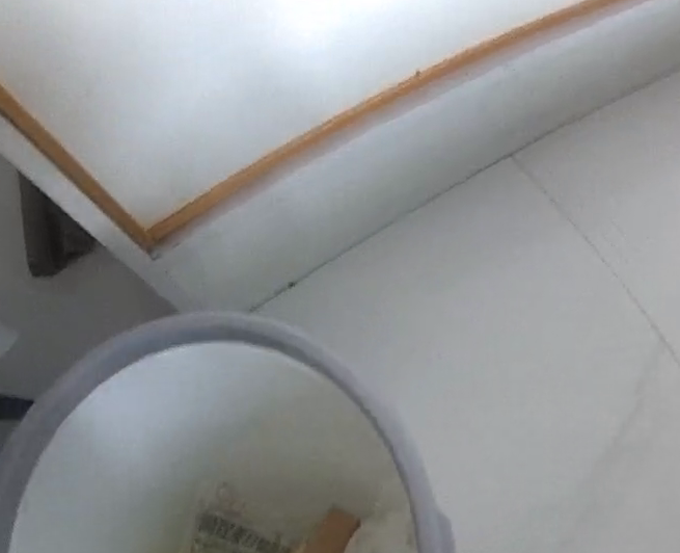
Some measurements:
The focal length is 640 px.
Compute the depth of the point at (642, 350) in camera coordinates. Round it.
Around 37 cm.
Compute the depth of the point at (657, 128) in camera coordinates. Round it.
Around 45 cm.
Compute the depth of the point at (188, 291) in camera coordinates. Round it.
Around 42 cm.
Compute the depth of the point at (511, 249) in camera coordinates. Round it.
Around 43 cm.
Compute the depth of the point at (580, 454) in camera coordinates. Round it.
Around 34 cm.
